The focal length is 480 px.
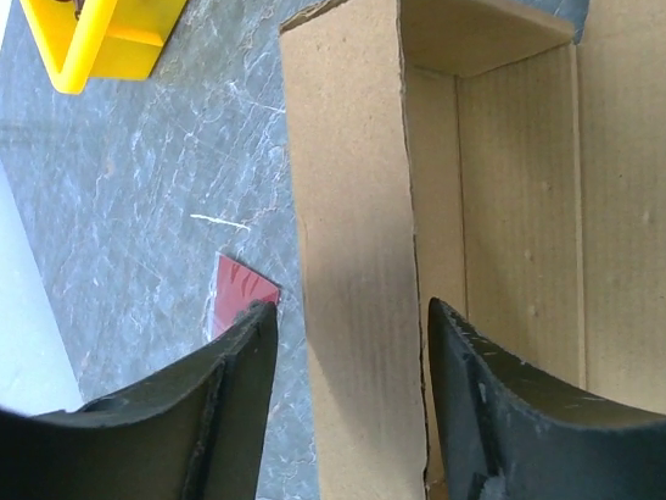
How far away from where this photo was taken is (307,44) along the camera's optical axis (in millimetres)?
135

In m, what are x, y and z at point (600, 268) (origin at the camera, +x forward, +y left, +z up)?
(0.171, -0.099, -0.007)

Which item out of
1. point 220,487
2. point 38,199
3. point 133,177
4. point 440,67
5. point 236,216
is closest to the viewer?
point 220,487

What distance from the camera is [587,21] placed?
0.538 feet

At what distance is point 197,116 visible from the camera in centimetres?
33.3

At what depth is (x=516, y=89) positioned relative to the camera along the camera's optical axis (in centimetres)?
18.3

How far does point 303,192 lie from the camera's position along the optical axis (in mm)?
145

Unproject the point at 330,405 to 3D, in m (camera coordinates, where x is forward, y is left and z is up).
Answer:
(0.149, 0.001, -0.048)

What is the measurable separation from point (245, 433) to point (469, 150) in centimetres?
14.6

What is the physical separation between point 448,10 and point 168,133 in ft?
0.92

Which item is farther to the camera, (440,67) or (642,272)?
(440,67)

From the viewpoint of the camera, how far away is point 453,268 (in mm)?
204

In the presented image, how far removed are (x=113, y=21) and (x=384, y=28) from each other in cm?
25.4

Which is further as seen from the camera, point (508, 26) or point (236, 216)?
point (236, 216)

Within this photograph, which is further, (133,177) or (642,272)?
(133,177)

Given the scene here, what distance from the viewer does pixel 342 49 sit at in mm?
124

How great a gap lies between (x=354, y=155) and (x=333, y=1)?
41 millimetres

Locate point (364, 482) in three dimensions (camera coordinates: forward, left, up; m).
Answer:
(0.140, -0.009, -0.069)

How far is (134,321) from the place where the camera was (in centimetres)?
44.5

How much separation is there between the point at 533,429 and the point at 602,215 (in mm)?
133

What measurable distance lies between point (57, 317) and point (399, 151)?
0.59 metres

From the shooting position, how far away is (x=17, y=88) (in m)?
0.57

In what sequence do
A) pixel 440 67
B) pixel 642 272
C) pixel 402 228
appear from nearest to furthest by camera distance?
pixel 402 228, pixel 642 272, pixel 440 67
